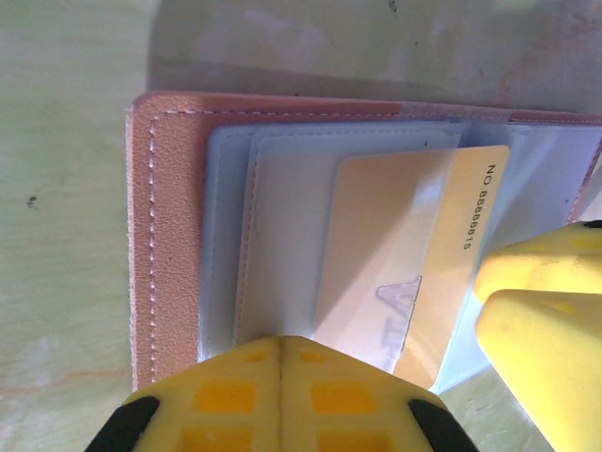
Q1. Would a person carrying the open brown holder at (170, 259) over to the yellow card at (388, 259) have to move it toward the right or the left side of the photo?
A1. right

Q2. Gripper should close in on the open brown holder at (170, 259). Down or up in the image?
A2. up

